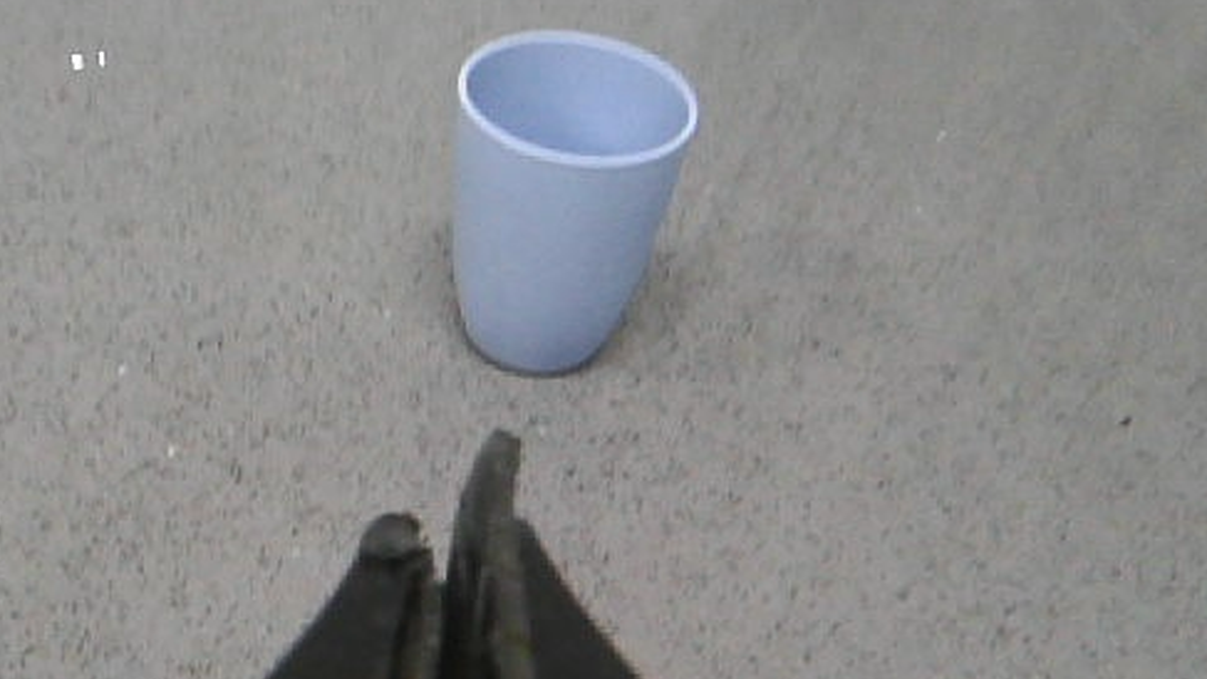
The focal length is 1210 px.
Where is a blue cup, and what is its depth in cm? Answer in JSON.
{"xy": [573, 122], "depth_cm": 44.1}
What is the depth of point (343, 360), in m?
0.443
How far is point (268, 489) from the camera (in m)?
0.396
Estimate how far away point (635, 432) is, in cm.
43.1
